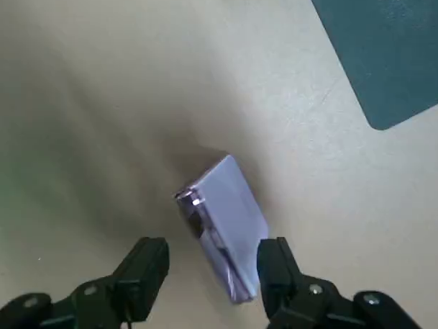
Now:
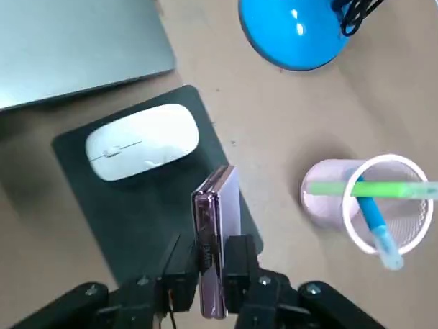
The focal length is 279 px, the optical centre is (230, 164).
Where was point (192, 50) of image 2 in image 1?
out of view
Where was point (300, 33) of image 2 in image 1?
out of view
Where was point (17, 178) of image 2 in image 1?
out of view
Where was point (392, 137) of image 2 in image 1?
out of view
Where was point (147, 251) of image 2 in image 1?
[397, 38]
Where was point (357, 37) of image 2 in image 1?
out of view
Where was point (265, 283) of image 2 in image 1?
on the gripper
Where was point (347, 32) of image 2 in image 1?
out of view
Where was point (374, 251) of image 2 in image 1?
out of view
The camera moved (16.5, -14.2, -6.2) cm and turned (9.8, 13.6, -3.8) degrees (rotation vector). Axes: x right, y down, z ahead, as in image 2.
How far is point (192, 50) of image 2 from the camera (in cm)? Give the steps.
Same point in image 1: out of view, so can't triangulate
Depth ≈ 30.6 cm
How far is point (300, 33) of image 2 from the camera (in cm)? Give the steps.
Same point in image 1: out of view, so can't triangulate
Depth ≈ 31.4 cm
